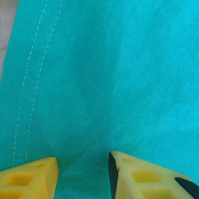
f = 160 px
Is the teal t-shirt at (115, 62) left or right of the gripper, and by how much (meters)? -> Roughly 0.017 m to the right.
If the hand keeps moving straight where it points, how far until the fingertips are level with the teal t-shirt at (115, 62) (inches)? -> 0.6 in forward.
